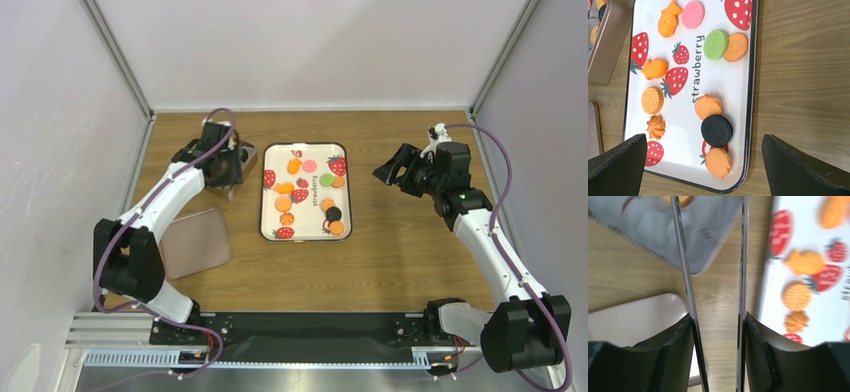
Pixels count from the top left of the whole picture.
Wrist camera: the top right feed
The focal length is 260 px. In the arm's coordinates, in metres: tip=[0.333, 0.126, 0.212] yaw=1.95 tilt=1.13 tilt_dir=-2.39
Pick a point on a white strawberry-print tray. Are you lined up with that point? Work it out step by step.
White strawberry-print tray: pixel (734, 93)
Spot straight below the gripper: (806, 129)
Error right in the picture ≈ -0.093 m
Error up in the picture ≈ 0.050 m
Picture right, in the arm's axes = (cos(yaw), sin(yaw)) = (cos(1.95), sin(1.95)) = (-0.370, 0.929)
Picture up, in the arm's axes = (-sin(yaw), cos(yaw)) = (-0.929, -0.370)
Move = error right × picture right + error up × picture up = -0.093 × (-0.370, 0.929) + 0.050 × (-0.929, -0.370) = (-0.012, -0.105) m
Goal = tip + move = (0.333, 0.126) + (-0.012, -0.105) = (0.321, 0.021) m
Length of the move = √((-0.012)² + (-0.105)²) = 0.106 m
Lined up (within 0.02 m)? 0.106 ≥ 0.02, so no
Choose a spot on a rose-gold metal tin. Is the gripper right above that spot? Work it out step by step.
Rose-gold metal tin: pixel (614, 39)
Spot straight below the gripper: (806, 129)
Error right in the picture ≈ -0.358 m
Error up in the picture ≈ 0.182 m
Picture right, in the arm's axes = (cos(yaw), sin(yaw)) = (cos(1.95), sin(1.95)) = (-0.370, 0.929)
Picture up, in the arm's axes = (-sin(yaw), cos(yaw)) = (-0.929, -0.370)
Move = error right × picture right + error up × picture up = -0.358 × (-0.370, 0.929) + 0.182 × (-0.929, -0.370) = (-0.037, -0.400) m
Goal = tip + move = (0.333, 0.126) + (-0.037, -0.400) = (0.296, -0.274) m
Length of the move = √((-0.037)² + (-0.400)²) = 0.402 m
Lined up (within 0.02 m)? 0.402 ≥ 0.02, so no
